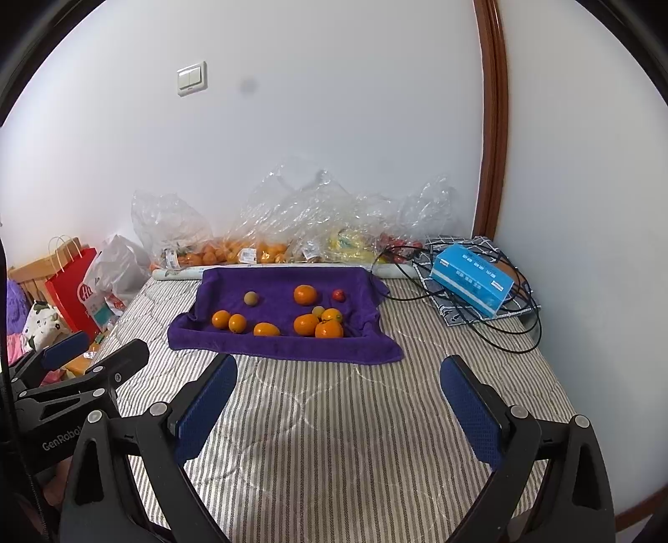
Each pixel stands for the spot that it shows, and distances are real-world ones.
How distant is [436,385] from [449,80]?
2.314ft

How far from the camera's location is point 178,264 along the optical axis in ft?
1.794

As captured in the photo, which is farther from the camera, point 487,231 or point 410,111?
point 487,231

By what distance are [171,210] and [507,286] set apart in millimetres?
708

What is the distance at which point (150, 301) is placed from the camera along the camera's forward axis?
506 mm

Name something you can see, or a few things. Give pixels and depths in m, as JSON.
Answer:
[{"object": "small red fruit", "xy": [338, 295], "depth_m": 0.484}, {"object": "purple towel", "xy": [276, 349], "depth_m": 0.379}, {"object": "blue box", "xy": [472, 280], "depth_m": 0.427}]

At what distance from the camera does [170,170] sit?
0.557 meters

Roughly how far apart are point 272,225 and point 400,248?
1.032 feet

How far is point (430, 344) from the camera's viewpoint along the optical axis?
0.400 metres

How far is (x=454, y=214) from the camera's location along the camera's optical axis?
2.232ft

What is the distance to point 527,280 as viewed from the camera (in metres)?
0.503

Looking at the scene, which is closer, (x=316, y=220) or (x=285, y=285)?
(x=285, y=285)

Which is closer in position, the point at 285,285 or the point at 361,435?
the point at 361,435

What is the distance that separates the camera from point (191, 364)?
366 mm

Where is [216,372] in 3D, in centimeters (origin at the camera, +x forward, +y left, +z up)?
(9.2, 5.0, -3.6)

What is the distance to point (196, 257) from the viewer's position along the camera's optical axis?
606mm

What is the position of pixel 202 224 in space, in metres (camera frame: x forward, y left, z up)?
(0.588, 0.355, 0.156)

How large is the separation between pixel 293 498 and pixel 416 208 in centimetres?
62.0
